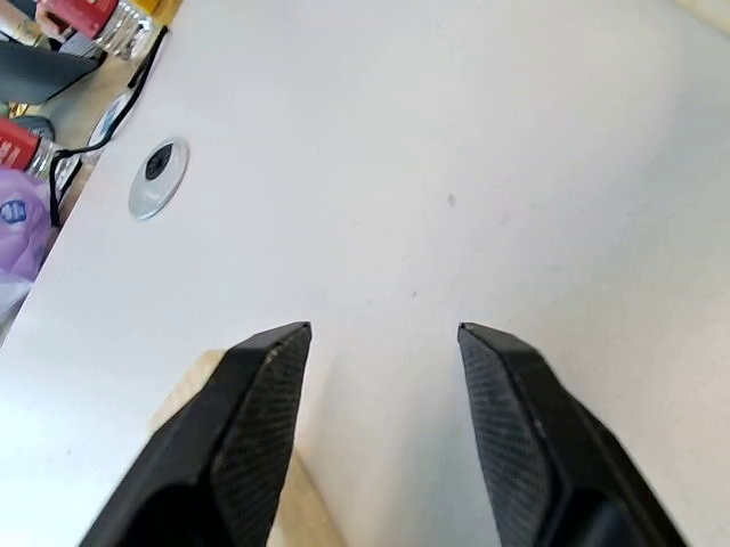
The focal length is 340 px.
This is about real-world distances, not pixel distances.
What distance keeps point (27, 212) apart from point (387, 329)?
40.2 centimetres

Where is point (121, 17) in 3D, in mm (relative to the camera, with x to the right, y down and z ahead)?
(-283, -313, 377)

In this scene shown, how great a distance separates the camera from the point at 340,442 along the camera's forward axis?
0.111 meters

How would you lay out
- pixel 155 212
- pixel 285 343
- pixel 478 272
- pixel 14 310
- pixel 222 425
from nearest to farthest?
pixel 222 425
pixel 285 343
pixel 478 272
pixel 155 212
pixel 14 310

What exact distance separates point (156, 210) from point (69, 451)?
14.3cm

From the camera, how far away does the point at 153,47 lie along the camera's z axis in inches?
12.04

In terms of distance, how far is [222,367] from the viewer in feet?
0.224

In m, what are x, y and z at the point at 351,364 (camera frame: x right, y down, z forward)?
(-0.009, 0.022, 0.119)

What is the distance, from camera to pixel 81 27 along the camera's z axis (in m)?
0.360

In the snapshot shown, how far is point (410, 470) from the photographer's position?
0.096 meters

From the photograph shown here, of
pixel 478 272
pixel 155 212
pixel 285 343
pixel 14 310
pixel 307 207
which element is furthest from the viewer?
pixel 14 310

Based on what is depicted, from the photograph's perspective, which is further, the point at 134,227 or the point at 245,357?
the point at 134,227

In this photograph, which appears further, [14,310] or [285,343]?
[14,310]

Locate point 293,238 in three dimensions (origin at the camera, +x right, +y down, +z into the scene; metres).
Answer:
(-0.037, -0.027, 0.152)

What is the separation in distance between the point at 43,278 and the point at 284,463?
32.0 cm

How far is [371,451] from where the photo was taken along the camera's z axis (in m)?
0.104

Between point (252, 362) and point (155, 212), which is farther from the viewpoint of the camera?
point (155, 212)

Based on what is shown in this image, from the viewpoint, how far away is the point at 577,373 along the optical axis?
8.3 cm

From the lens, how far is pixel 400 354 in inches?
4.37

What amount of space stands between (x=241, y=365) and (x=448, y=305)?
65mm

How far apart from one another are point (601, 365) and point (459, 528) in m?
0.052

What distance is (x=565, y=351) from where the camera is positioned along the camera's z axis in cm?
8.6

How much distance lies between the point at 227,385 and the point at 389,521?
6.3cm
